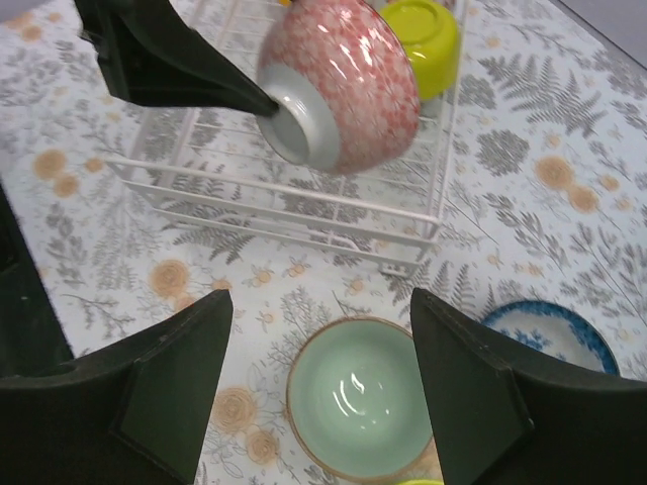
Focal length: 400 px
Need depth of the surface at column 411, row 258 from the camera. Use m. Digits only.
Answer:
0.403
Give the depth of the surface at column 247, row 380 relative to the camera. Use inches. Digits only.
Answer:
14.5
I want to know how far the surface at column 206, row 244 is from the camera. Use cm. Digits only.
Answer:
41.8
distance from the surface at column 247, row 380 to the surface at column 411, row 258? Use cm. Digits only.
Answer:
20.0
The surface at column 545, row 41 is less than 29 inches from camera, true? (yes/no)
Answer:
Yes
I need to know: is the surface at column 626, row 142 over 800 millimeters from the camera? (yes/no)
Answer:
No
